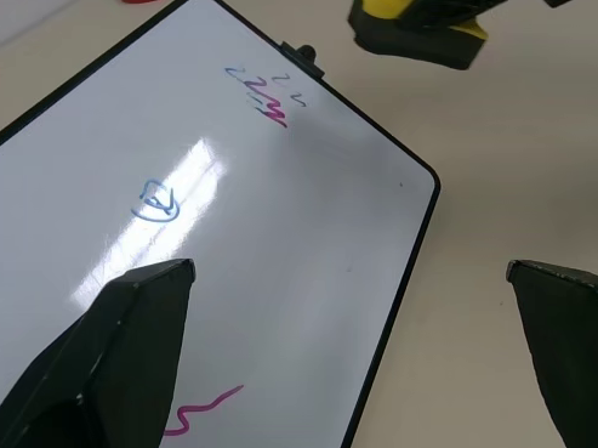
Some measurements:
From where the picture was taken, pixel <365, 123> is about 313 mm away.
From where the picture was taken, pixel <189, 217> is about 225 mm away.
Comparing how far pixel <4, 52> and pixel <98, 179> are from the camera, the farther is pixel <4, 52>.
